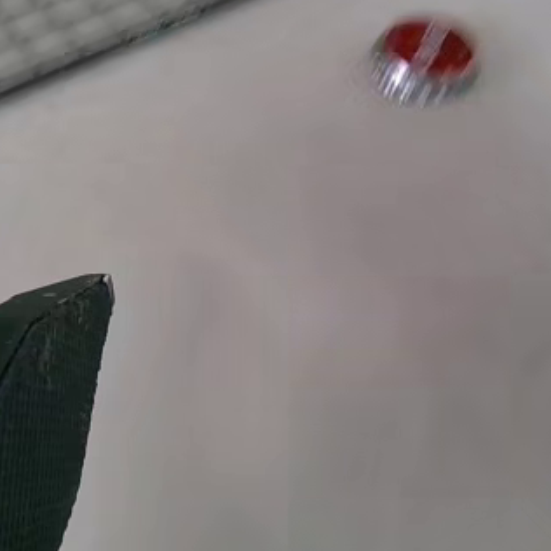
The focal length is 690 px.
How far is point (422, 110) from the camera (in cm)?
17.3
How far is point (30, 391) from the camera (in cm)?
7.1
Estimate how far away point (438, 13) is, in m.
0.198
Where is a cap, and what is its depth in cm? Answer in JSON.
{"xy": [424, 60], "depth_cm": 18.6}
